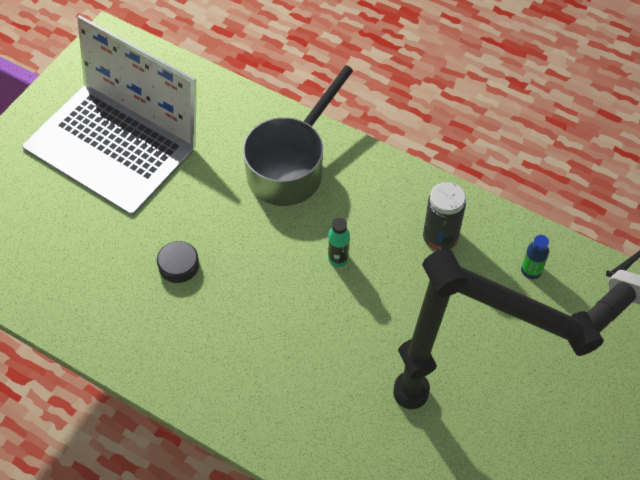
What's the depth of the spot at pixel <334, 113> in this frame?
Around 3.46 meters
What's the depth of the bottle near <338, 243> in this frame?
Around 2.06 meters
What's the depth of the jar near <444, 216> in this frame?
Around 2.04 meters
What's the depth of the spot at pixel <230, 85> in this frame?
Around 2.39 meters
What's the depth of the laptop near <120, 122> in this frame?
Around 2.32 meters
What's the depth of the spot at pixel <289, 86> in this frame?
Around 3.52 meters
